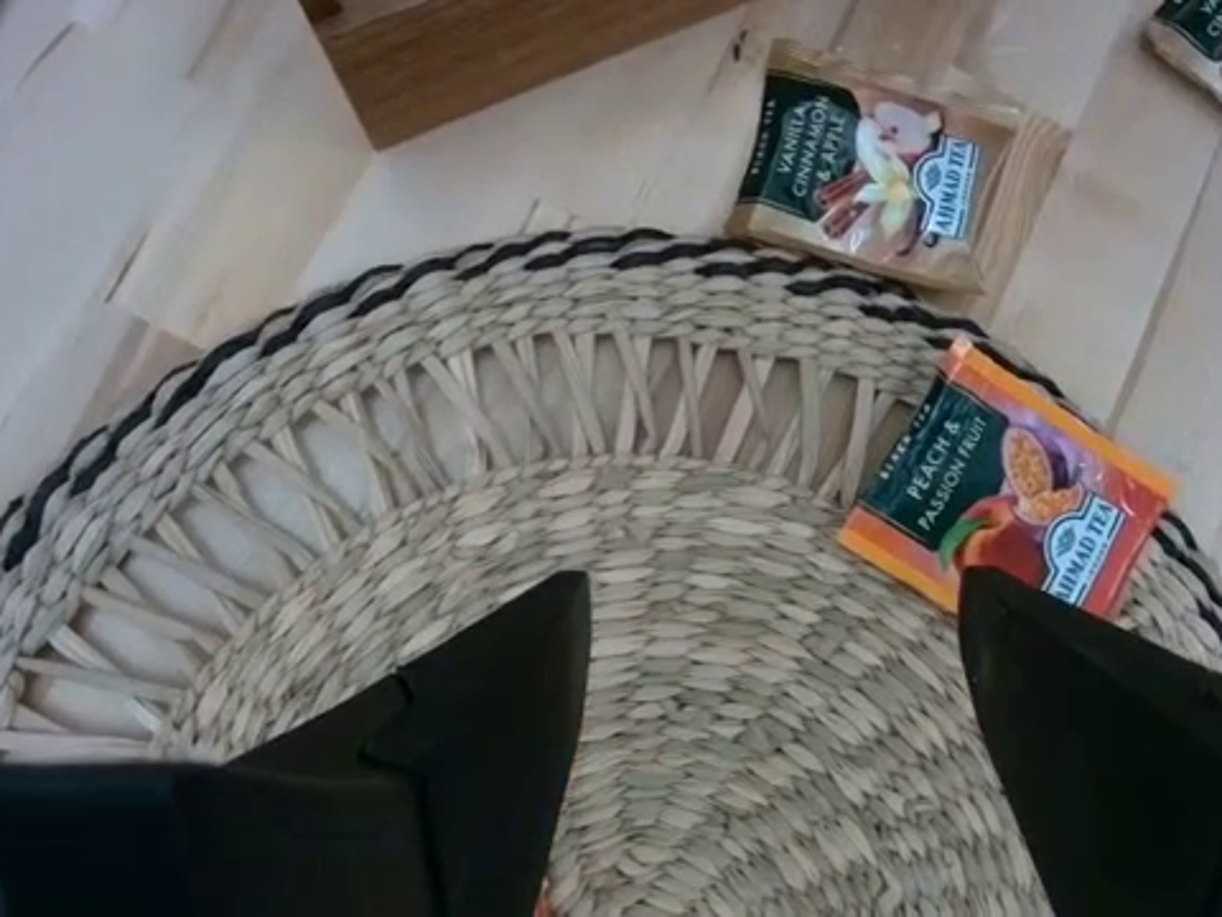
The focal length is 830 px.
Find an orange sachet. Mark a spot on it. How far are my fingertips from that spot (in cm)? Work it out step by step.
Where the fingertips would meet: pixel (782, 610), depth ≈ 11.0 cm
Orange sachet: pixel (1006, 485), depth ≈ 22.0 cm
Forward = object depth - fingertip depth = 22.0 - 11.0 = 11.0 cm
Right of the fingertips ≈ 7.0 cm
Down from the fingertips ≈ -1.4 cm
Total distance = √(forward² + right² + down²) = √(11.0² + 7.0² + (-1.4)²) = 13.1 cm
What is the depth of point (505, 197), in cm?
22.6
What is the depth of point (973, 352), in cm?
22.6
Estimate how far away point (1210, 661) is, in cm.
22.9
